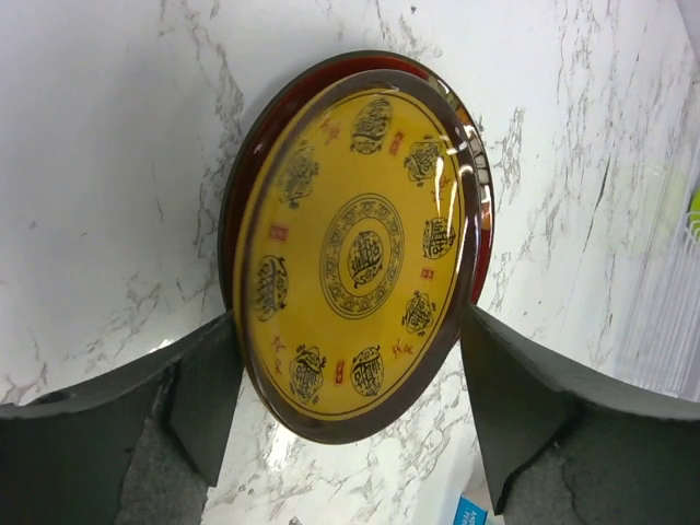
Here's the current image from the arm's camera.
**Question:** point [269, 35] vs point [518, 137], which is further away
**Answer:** point [518, 137]

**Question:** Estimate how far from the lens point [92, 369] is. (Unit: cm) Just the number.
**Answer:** 14.3

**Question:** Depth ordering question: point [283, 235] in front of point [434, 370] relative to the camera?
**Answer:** Yes

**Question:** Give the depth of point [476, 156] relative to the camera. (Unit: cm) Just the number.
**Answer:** 21.6

